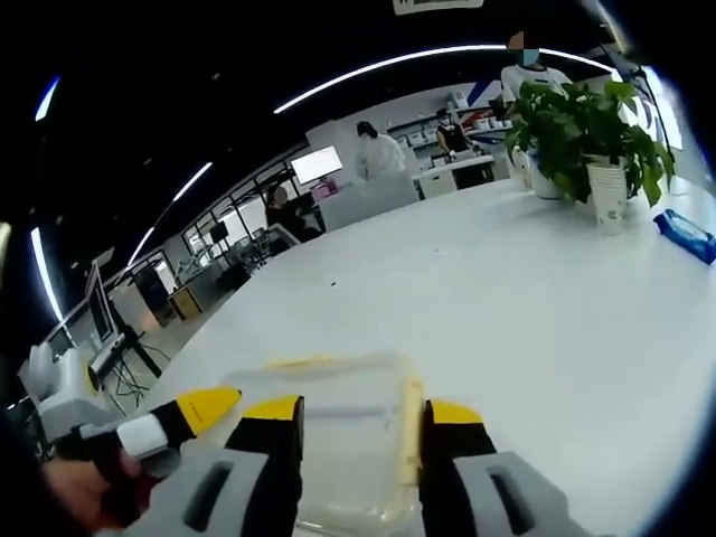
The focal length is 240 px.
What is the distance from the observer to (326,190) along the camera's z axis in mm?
2868

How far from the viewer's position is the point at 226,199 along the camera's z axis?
16.603 ft

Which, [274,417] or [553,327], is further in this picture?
[553,327]

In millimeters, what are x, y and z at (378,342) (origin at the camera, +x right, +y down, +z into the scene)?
(21, 64, 266)

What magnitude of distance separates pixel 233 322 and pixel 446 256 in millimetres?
514

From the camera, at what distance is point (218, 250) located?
4950 millimetres

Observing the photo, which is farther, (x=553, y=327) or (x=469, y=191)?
(x=469, y=191)

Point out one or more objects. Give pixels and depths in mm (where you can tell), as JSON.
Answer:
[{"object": "potted plant", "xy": [582, 123]}, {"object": "container", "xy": [336, 431], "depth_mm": 164}, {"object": "thin yellow latch", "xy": [416, 407]}, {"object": "blue packet", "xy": [685, 235]}]

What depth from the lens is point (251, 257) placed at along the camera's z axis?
5.08 m

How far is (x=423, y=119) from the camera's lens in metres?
3.65

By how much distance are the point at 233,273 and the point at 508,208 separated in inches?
206.69

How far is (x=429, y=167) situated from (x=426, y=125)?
2.925ft

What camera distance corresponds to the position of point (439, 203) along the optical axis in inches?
31.01

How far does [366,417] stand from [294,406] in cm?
9.0

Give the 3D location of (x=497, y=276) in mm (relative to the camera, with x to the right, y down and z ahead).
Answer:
(182, -14, 275)

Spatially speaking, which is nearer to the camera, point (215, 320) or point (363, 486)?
point (363, 486)

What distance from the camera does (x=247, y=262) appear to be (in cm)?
501.7

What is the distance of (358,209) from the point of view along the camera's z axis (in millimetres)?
1012
